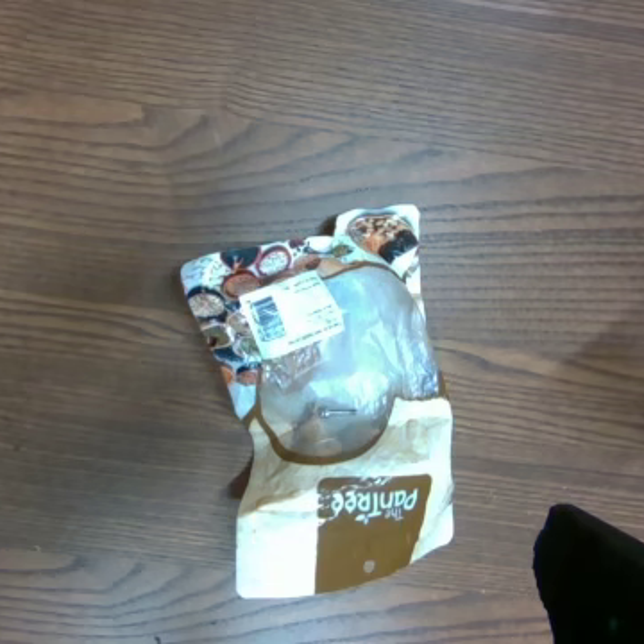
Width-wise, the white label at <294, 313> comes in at 4.7 cm.
